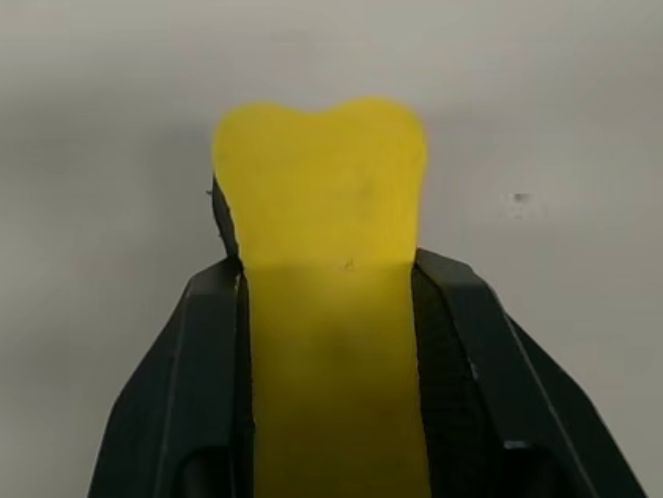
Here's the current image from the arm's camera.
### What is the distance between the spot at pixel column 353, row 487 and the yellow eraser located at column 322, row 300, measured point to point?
roughly 1.0 inches

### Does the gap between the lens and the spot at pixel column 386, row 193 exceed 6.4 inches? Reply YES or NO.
NO

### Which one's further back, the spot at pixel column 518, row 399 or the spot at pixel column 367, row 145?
the spot at pixel column 367, row 145

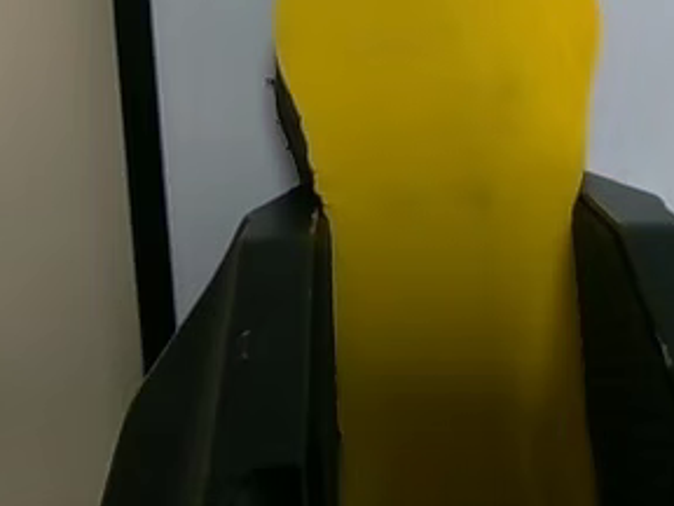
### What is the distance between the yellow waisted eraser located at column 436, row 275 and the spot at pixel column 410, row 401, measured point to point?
roughly 0.5 inches

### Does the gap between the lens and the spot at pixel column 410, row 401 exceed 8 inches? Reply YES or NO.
NO

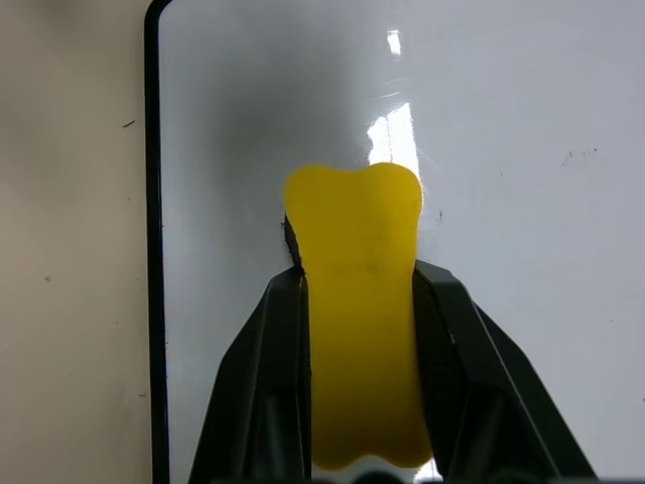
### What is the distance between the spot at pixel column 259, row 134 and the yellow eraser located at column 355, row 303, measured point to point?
roughly 2.5 inches

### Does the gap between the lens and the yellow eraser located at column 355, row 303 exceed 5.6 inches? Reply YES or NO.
NO

